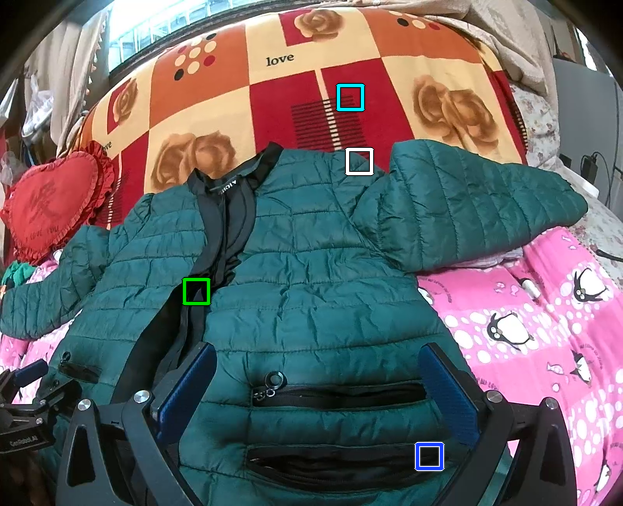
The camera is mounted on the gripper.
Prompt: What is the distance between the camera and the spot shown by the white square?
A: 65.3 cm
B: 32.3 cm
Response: B

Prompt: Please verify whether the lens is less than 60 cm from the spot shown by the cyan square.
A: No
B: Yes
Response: B

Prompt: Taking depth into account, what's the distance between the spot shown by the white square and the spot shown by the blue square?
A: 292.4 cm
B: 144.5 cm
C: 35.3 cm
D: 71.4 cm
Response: C

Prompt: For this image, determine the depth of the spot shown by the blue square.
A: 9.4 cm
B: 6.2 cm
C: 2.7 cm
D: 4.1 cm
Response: A

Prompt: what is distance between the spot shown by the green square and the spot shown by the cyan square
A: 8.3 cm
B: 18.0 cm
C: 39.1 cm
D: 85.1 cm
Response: C

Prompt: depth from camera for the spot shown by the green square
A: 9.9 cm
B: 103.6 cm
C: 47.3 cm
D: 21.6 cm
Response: D

